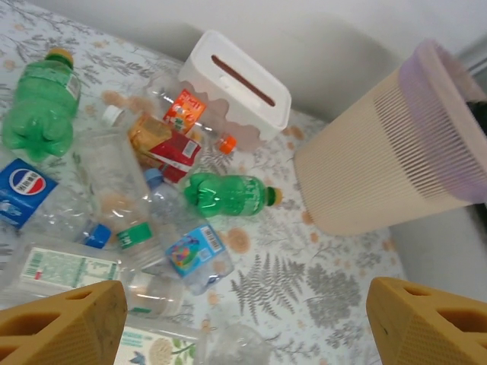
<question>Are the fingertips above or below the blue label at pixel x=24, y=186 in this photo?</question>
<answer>below</answer>
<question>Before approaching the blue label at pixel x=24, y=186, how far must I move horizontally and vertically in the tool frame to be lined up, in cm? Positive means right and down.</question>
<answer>-19.7, 4.6</answer>
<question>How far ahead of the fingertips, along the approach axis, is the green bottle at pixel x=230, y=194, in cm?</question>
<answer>29.5</answer>
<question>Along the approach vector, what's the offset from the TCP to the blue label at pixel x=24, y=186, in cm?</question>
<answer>16.7</answer>
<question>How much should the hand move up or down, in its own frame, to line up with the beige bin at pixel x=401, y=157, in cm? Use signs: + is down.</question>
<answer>8.0</answer>
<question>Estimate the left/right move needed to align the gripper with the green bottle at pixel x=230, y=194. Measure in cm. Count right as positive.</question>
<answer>-1.8</answer>
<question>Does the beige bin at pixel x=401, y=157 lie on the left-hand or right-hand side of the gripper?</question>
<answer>right</answer>
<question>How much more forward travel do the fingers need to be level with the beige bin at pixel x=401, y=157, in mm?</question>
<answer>338</answer>
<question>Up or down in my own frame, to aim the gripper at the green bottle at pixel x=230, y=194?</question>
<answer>down</answer>
